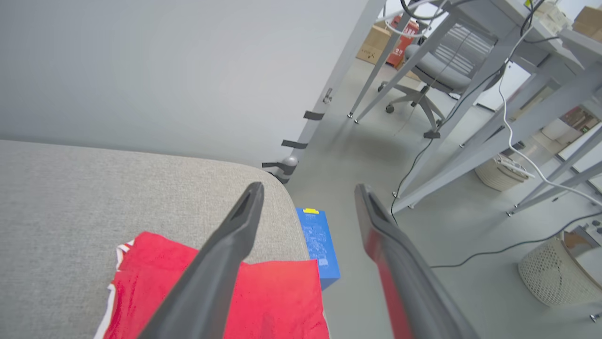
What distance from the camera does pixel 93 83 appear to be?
1.237 feet

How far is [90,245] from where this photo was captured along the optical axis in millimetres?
225

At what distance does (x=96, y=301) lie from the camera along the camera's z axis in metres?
0.197

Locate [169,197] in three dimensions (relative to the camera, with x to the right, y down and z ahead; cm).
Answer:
(-17.3, 3.8, 30.4)

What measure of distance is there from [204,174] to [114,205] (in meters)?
0.120

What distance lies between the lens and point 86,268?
8.26 inches

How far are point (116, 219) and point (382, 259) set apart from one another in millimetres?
293

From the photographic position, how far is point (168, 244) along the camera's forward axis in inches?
9.54

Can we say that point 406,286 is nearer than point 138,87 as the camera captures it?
Yes

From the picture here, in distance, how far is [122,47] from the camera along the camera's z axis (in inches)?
13.70

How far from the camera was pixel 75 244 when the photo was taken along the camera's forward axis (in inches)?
8.60

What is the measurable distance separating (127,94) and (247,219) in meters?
0.460

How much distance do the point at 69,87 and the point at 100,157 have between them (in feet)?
0.600

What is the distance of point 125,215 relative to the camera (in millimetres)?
261

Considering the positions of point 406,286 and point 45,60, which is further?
point 45,60

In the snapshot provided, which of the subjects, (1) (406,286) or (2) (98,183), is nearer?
(1) (406,286)

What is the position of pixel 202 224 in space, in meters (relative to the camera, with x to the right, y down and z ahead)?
(-0.123, 0.072, 0.294)
